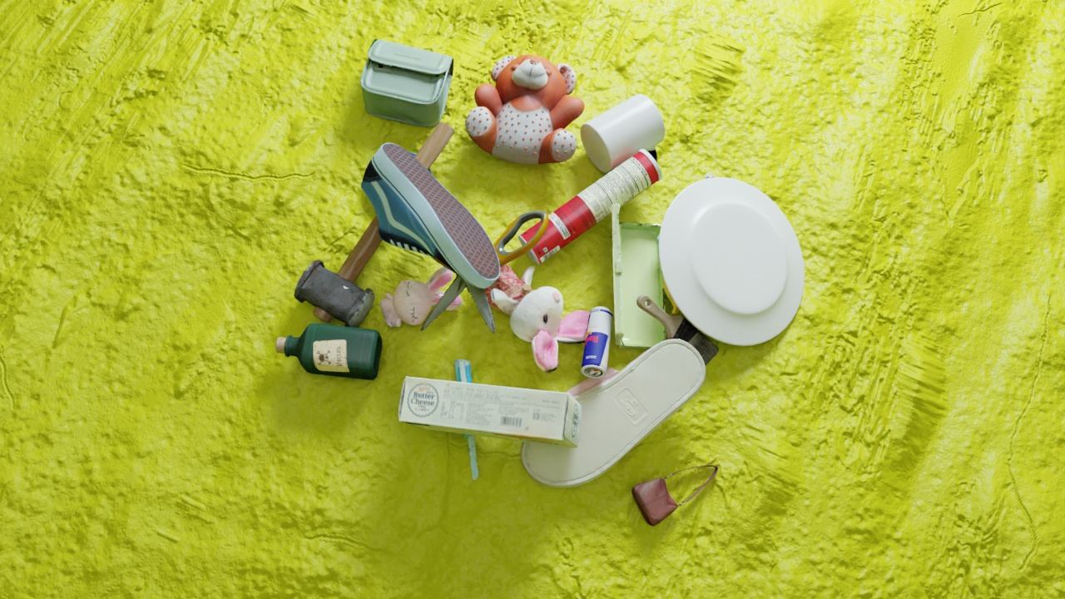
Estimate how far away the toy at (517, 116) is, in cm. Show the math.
Opposite edges: (468, 113), (582, 113)
Real size ≈ 16.6 cm
Size in the image = 582 − 468 = 114 px
Focal length ≈ 760 px
Distance from the camera = focal length × real size ÷ size in the image = 760 × 16.6 ÷ 114 = 110.7 cm
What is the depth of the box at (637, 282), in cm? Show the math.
Opposite edges: (619, 204), (624, 348)
Real size ≈ 20.0 cm
Size in the image = √((624 − 619)² + (348 − 204)²) = 144 px
Distance from the camera = focal length × real size ÷ size in the image = 760 × 20.0 ÷ 144 = 105.6 cm
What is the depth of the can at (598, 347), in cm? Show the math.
Opposite edges: (601, 306), (592, 378)
Real size ≈ 9.5 cm
Size in the image = √((601 − 592)² + (378 − 306)²) = 73 px
Distance from the camera = focal length × real size ÷ size in the image = 760 × 9.5 ÷ 73 = 98.9 cm
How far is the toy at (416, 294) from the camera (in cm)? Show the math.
Opposite edges: (385, 322), (459, 295)
Real size ≈ 10.7 cm
Size in the image = √((459 − 385)² + (322 − 295)²) = 79 px
Distance from the camera = focal length × real size ÷ size in the image = 760 × 10.7 ÷ 79 = 102.9 cm
